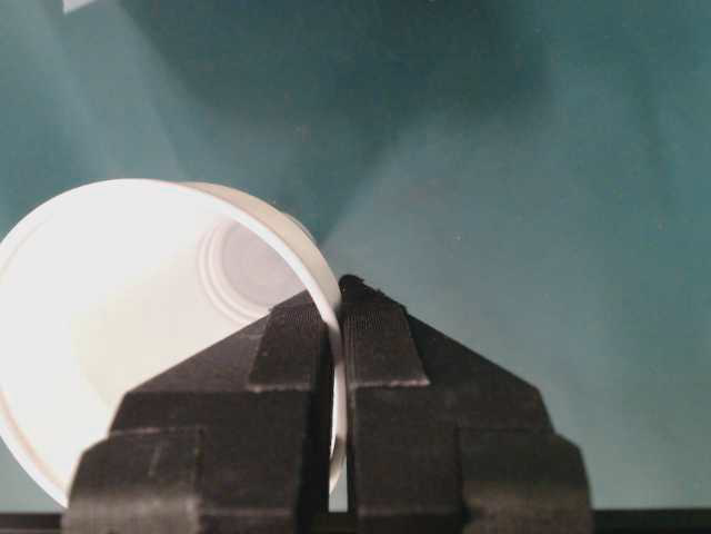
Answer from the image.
* **range to the surface at (228, 160):** 216 mm
* **range to the surface at (492, 146):** 213 mm
* **range to the surface at (683, 393):** 238 mm
* **range to the surface at (679, 425):** 241 mm
